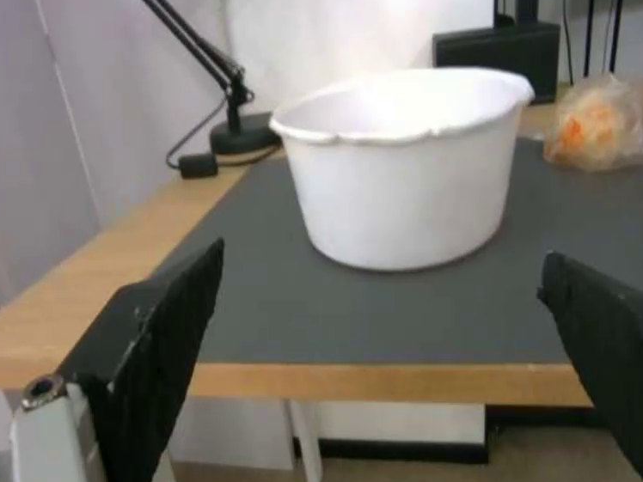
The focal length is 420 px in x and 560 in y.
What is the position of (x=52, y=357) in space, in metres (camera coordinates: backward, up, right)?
(-0.327, -0.067, -0.205)

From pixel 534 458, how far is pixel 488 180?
3.266ft

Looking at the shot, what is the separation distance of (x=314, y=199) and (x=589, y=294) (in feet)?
0.85

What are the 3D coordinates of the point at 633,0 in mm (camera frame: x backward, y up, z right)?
(-2446, 1105, 1904)

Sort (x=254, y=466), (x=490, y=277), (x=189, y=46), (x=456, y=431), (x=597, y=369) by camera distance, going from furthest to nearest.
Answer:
(x=254, y=466)
(x=456, y=431)
(x=189, y=46)
(x=490, y=277)
(x=597, y=369)

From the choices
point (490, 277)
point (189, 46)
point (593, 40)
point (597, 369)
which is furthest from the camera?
point (593, 40)

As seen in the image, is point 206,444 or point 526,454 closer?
point 526,454

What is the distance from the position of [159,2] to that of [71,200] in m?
0.47

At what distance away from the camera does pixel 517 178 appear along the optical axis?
442 millimetres

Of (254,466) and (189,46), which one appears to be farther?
(254,466)

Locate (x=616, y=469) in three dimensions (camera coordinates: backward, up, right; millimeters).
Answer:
(-994, -441, 761)

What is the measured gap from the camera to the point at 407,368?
258mm

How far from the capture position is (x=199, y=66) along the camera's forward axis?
0.90 metres

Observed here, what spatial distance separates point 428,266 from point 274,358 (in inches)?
5.36

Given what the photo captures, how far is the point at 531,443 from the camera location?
1096 mm

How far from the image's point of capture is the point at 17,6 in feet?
2.90

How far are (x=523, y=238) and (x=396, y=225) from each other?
4.79 inches

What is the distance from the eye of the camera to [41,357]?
1.089 ft

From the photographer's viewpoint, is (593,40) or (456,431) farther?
(593,40)

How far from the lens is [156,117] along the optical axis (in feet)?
3.16

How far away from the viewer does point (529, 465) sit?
1.05 m

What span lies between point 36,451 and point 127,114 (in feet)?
3.34

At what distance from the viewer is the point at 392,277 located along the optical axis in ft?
1.09
